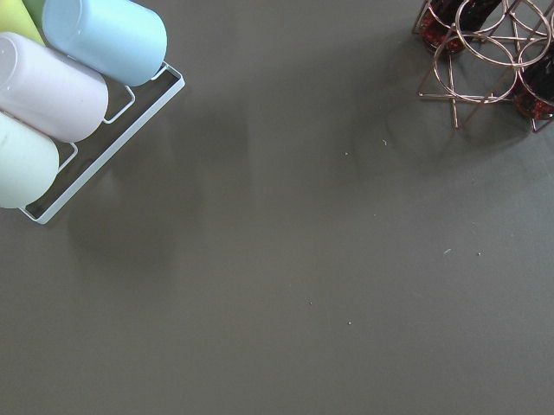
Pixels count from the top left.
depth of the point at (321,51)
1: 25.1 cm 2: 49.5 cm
2
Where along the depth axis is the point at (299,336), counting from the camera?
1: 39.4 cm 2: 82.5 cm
1
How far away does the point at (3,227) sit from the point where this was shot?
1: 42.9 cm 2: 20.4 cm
1
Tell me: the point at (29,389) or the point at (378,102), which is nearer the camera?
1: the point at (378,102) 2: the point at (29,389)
2
